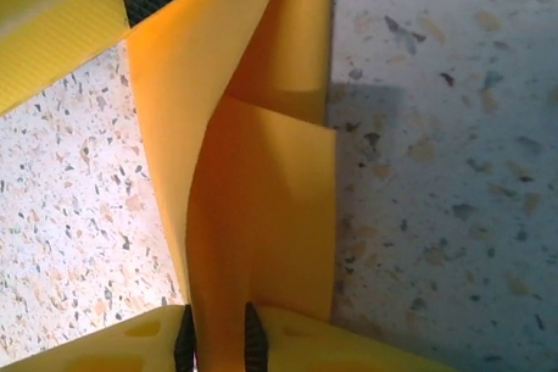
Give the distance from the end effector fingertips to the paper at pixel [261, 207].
2.7 cm

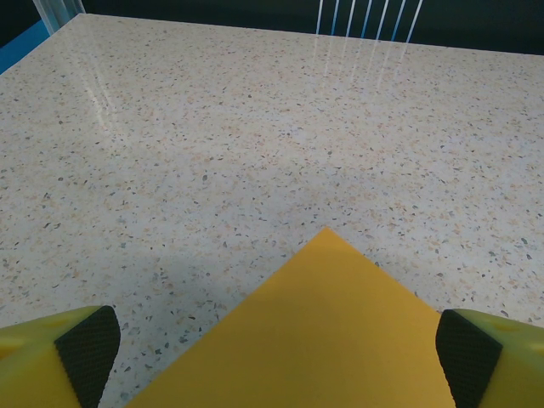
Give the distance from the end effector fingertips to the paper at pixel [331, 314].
8.9 cm

